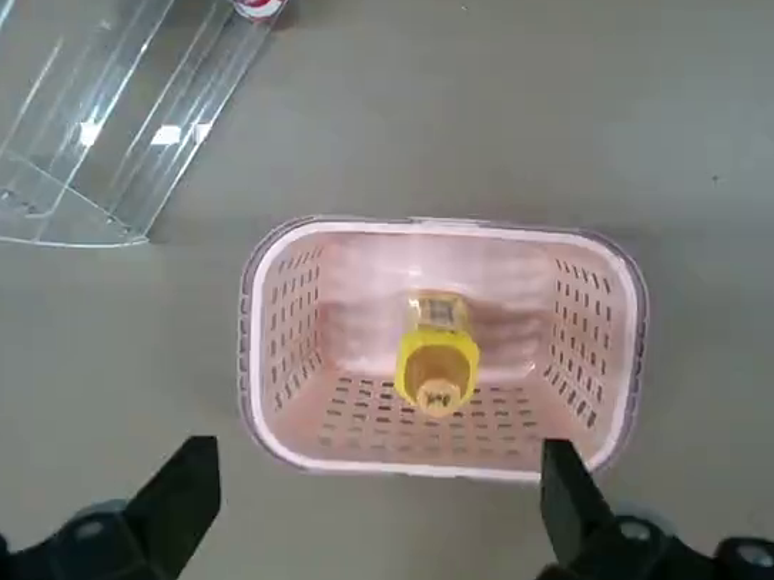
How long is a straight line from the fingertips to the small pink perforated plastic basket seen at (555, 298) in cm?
42.6

